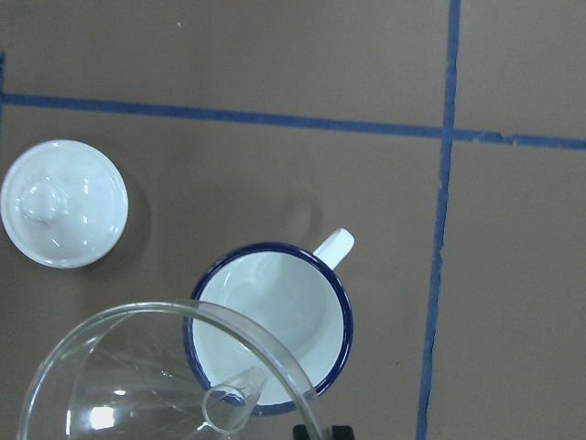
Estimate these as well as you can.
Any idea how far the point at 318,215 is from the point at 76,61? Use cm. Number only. 27.7
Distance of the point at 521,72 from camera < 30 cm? No
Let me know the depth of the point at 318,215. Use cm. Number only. 41.4
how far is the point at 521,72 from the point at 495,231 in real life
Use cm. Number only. 15.4
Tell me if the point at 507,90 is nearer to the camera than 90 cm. Yes
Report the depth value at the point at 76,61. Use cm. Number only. 41.1
